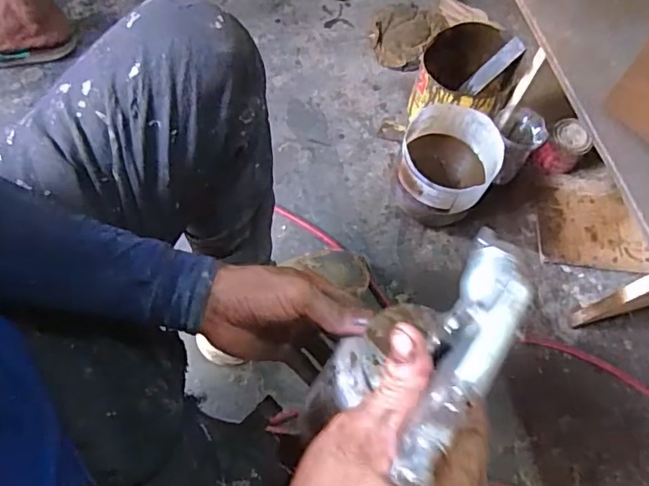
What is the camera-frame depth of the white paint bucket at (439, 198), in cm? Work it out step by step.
Edges: (447, 103), (447, 225)
True span across the line of sight ≈ 19.8 cm
Span in the image = 225 − 103 = 122 px
Focal length ≈ 520 px
Depth = focal length × true span ÷ span in the image = 520 × 19.8 ÷ 122 = 84.4 cm
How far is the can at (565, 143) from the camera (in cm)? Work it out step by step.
Edges: (582, 123), (540, 170)
True span across the line of sight ≈ 10.9 cm
Span in the image = √((582 − 540)² + (170 − 123)²) = 63 px
Depth = focal length × true span ÷ span in the image = 520 × 10.9 ÷ 63 = 90.0 cm
